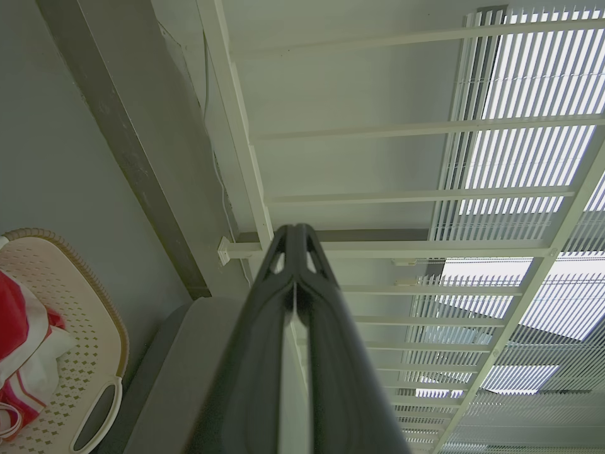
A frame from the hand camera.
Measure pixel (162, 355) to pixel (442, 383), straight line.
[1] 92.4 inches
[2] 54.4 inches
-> [2]
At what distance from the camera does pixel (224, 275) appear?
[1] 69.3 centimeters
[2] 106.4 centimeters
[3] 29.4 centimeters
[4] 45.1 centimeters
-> [2]
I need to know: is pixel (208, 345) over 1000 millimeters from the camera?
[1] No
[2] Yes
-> [1]
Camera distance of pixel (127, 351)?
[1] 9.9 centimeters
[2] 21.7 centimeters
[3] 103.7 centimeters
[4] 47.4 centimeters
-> [4]
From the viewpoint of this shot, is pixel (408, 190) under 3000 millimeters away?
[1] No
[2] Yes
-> [2]
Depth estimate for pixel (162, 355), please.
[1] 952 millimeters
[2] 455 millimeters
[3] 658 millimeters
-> [3]
